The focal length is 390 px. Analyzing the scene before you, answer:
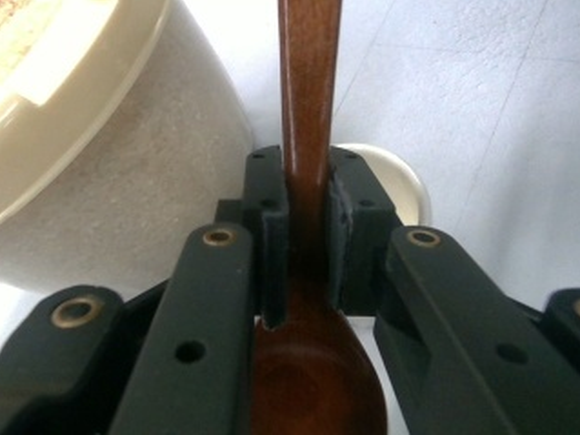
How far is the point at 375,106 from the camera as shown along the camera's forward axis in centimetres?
24.9

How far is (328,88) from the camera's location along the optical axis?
0.288 feet

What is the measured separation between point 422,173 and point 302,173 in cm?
14.3

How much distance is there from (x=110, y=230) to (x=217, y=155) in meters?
0.06

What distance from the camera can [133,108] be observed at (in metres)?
0.14

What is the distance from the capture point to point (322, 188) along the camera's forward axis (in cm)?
9.9

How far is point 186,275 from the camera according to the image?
68mm

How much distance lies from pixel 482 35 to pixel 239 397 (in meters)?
0.27

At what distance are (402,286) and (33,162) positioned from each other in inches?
4.24

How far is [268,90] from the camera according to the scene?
287mm

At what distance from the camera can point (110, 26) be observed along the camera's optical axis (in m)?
0.12

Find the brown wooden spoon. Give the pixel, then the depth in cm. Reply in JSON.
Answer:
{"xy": [310, 108], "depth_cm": 8.9}

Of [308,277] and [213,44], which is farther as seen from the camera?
[213,44]

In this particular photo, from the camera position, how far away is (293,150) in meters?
0.09

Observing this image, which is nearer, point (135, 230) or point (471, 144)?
point (135, 230)

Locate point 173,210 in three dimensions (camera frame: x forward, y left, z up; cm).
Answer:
(18.3, 5.5, 0.3)

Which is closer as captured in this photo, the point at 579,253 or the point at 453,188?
the point at 579,253

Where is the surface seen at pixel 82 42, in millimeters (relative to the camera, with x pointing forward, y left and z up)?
(115, 63, 53)
